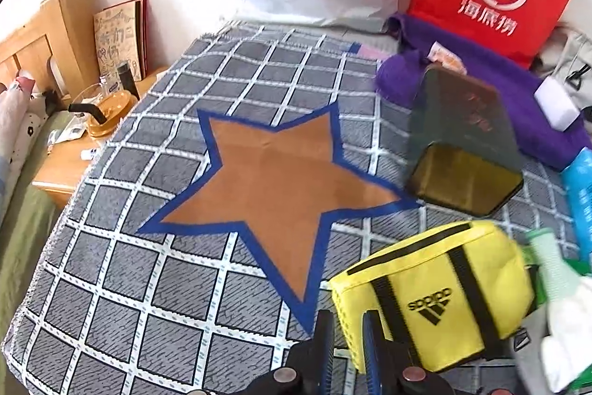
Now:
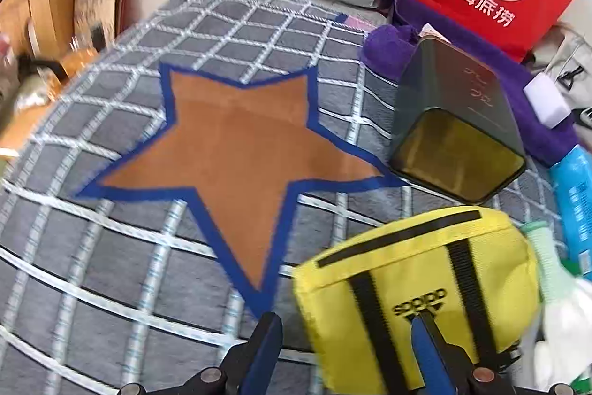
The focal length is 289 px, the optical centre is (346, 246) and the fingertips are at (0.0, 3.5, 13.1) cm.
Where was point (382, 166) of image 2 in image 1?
[399, 191]
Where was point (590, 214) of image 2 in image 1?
out of view
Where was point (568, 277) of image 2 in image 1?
[574, 276]
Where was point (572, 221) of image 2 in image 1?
[583, 222]
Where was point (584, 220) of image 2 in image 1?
out of view
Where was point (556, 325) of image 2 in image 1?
[560, 321]
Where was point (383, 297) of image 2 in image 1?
[399, 296]
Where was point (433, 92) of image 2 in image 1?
[436, 126]
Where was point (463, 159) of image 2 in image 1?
[470, 179]
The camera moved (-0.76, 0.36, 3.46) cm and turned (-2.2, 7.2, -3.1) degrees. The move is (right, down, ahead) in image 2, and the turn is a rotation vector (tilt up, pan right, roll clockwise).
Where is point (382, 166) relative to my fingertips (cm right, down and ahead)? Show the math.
In image 1: (399, 191)
Lens distortion: small
With the camera's turn undone = (399, 191) rotated by (2.2, -7.2, 3.1) degrees = (366, 182)
Shift in x = 366 - 382 = -16 px
Pixels from centre = 366 - 346 = 20 px
Depth = (focal length × move right - pixels from centre × move ahead) / shift = (289 × (-0.76) - 20 × 3.46) / (-16) = (-219.64 - 69.2) / (-16) = -288.84 / (-16) = 18.1 cm
Right of the camera ≈ 2.3 cm
Down from the camera ≈ -5.2 cm
From the fingertips = (right, down, depth) - fingertips = (2.3, -5.2, 18.1) - (0.0, 3.5, 13.1) = (2.3, -8.7, 5.0) cm
Would closing now pinch that exact spot? no
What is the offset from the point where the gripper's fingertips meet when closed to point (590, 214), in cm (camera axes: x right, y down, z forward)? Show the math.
In image 1: out of view, so can't triangulate
Depth by eye ≈ 21.3 cm
Right of the camera ≈ 24.6 cm
Down from the camera ≈ -3.2 cm
From the fingertips = (right, down, depth) - fingertips = (24.6, -3.2, 21.3) - (0.0, 3.5, 13.1) = (24.6, -6.7, 8.2) cm
Would closing now pinch that exact spot? no
